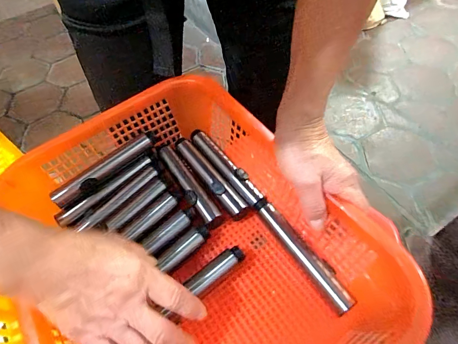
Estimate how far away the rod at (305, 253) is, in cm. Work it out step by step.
Opposite edges: (262, 203), (349, 310)
Actual span ≈ 15.9 cm
Span in the image = sqrt((349 - 262)^2 + (310 - 203)^2) = 138 px
Focal length ≈ 300 px
Distance = focal length * actual span / span in the image = 300 * 15.9 / 138 = 34.6 cm
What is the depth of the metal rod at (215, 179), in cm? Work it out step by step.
Opposite edges: (177, 142), (242, 213)
Actual span ≈ 13.2 cm
Span in the image = sqrt((242 - 177)^2 + (213 - 142)^2) = 96 px
Distance = focal length * actual span / span in the image = 300 * 13.2 / 96 = 41.2 cm
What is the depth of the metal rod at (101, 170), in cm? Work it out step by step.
Opposite edges: (54, 202), (153, 136)
Actual span ≈ 15.6 cm
Span in the image = sqrt((153 - 54)^2 + (202 - 136)^2) = 119 px
Distance = focal length * actual span / span in the image = 300 * 15.6 / 119 = 39.3 cm
